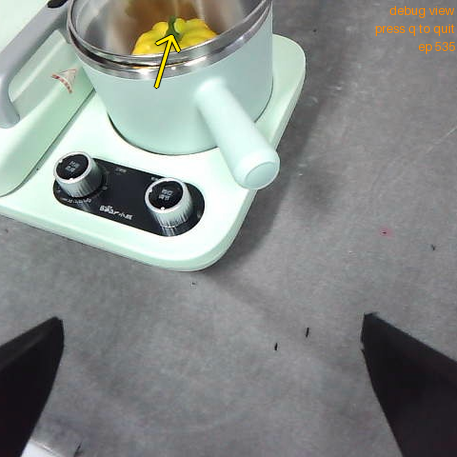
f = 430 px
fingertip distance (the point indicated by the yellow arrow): 0.302m
